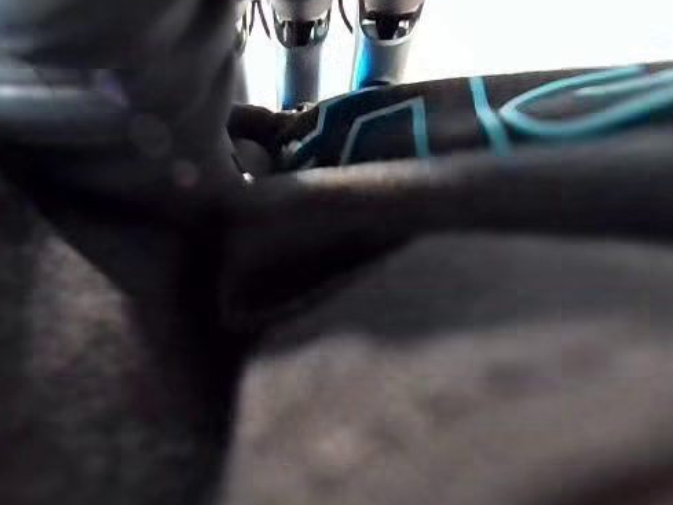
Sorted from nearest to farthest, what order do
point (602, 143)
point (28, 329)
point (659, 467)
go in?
point (659, 467), point (28, 329), point (602, 143)

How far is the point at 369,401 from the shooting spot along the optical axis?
0.072m

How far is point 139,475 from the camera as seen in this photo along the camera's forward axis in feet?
0.205

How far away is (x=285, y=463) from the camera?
0.222ft

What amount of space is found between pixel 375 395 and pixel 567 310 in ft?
0.103

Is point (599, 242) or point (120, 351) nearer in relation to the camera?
point (120, 351)

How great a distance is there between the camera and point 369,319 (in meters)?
0.059

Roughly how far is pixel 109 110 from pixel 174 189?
0.014 meters

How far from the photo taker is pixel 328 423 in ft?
0.232

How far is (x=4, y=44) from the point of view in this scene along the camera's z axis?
0.044m

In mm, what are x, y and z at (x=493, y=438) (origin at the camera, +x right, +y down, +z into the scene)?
(22, 26, 63)

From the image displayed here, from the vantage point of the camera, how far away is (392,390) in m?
0.071

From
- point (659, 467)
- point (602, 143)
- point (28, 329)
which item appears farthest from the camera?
point (602, 143)

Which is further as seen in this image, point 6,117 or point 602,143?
point 602,143

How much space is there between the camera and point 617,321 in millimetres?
69

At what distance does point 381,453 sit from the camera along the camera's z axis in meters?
0.065

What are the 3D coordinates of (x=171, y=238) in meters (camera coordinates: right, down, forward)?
(-0.025, -0.002, 0.063)

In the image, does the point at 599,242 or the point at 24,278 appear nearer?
the point at 24,278

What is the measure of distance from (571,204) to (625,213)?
0.010 metres

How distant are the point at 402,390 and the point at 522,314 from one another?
0.026 metres

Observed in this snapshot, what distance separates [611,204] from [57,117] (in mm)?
85

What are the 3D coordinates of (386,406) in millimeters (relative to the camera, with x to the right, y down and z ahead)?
(8, 25, 70)

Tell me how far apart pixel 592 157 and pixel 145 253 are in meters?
0.078
